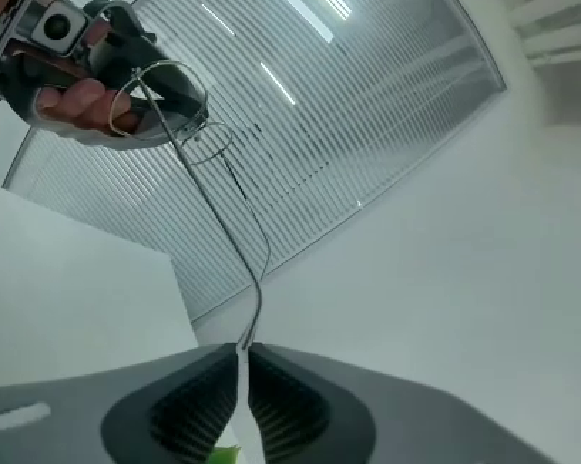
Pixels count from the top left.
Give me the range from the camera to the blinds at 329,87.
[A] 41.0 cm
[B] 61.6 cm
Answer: [B] 61.6 cm
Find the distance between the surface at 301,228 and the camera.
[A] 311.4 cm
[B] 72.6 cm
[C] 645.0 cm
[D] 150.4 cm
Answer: [B] 72.6 cm
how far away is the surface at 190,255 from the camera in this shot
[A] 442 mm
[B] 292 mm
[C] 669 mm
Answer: [C] 669 mm
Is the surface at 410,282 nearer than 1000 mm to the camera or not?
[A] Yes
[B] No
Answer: [A] Yes
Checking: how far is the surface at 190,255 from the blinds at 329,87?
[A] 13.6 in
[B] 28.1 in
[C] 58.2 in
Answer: [B] 28.1 in
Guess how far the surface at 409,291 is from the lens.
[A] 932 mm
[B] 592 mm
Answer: [B] 592 mm
